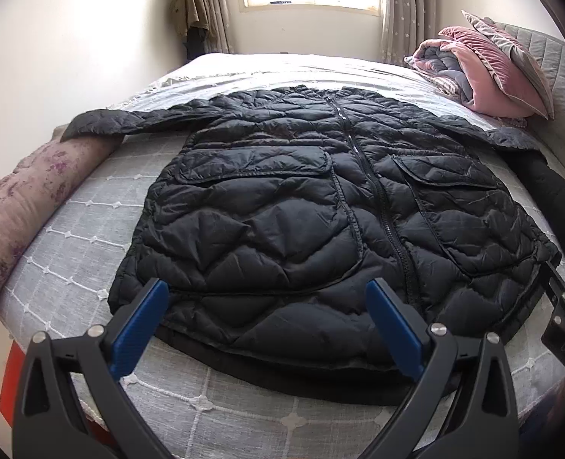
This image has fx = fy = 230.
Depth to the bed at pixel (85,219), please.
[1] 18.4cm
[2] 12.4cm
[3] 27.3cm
3
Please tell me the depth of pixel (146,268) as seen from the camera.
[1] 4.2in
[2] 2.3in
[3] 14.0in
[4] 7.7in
4
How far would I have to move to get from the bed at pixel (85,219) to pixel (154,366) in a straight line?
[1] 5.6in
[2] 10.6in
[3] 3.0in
2
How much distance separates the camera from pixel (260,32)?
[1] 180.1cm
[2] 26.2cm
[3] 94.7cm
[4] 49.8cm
1
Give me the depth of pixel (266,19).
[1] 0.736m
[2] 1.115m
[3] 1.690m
3
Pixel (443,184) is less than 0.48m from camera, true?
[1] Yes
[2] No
1
